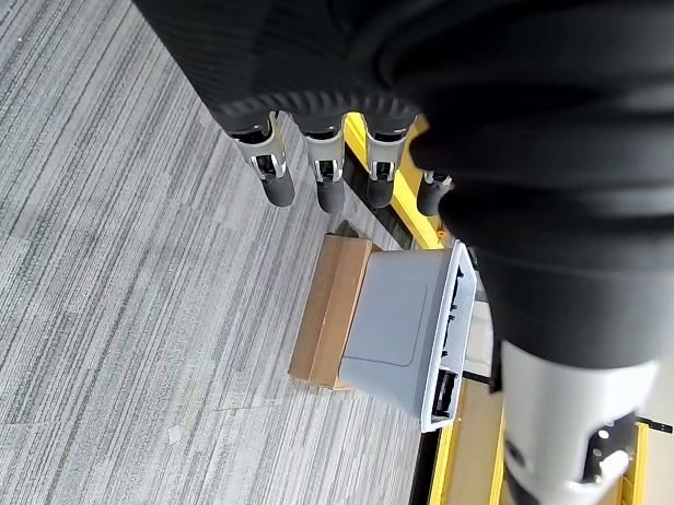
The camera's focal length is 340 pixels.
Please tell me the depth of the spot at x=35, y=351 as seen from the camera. 42.8 cm
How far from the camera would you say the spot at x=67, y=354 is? 45.4 cm
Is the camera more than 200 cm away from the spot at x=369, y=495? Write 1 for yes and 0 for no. 0
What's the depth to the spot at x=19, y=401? 41.7 cm
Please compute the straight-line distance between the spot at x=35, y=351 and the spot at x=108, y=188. 22.3 cm
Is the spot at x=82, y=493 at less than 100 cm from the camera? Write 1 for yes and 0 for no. 1
